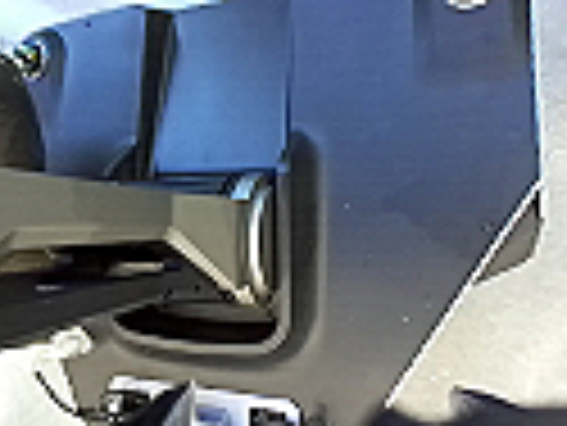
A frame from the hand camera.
est. distance the surface at (396, 228) to the surface at (292, 97) ... 16.7 centimeters.
est. distance the surface at (455, 260) to the surface at (129, 142) ... 37.5 centimeters.
est. distance the surface at (474, 97) to the surface at (360, 52) ... 11.4 centimeters.
viewer distance to the surface at (360, 52) ... 40.5 centimeters.
the surface at (129, 142) distance from lens ... 48.2 centimeters.
far object the surface at (165, 210) vs the surface at (455, 260) ... The surface at (455, 260).
distance from camera to the surface at (292, 97) ... 41.6 centimeters.
